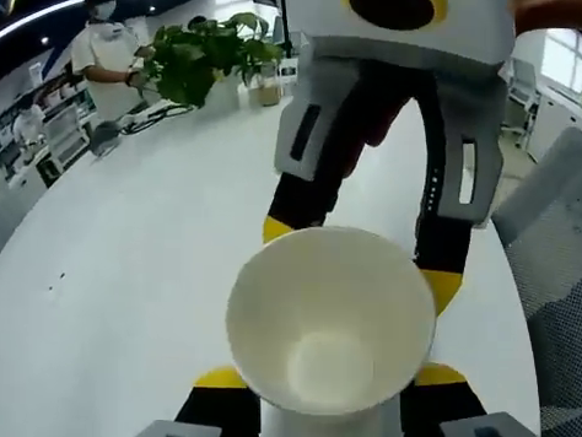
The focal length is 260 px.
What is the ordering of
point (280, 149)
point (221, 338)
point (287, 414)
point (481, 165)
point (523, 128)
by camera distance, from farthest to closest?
1. point (523, 128)
2. point (221, 338)
3. point (287, 414)
4. point (280, 149)
5. point (481, 165)

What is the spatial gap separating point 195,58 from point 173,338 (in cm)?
56.7

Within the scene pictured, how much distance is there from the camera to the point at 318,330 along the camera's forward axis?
9.8 centimetres

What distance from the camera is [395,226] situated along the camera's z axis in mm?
274

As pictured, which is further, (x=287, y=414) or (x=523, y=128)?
(x=523, y=128)

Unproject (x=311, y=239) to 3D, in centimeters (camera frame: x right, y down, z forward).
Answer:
(0.8, 0.8, 10.0)

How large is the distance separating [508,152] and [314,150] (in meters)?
2.933

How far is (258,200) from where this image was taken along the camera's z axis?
339mm

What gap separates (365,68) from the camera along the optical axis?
3.73 inches

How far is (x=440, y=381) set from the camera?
0.227ft

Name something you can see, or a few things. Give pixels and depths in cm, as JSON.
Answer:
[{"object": "potted green plant", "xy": [203, 60], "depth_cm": 51.9}, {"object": "white table", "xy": [111, 293], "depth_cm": 25.1}, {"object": "white paper cup", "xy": [330, 323], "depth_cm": 9.8}]

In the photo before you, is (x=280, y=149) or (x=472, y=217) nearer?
(x=472, y=217)

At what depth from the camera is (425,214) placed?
9.9 centimetres

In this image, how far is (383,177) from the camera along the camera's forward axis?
1.141ft

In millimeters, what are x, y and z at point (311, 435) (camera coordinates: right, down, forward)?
(8, 149, 134)

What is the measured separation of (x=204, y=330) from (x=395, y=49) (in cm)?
23.9

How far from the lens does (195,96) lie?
598mm

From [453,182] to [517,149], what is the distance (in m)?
3.169
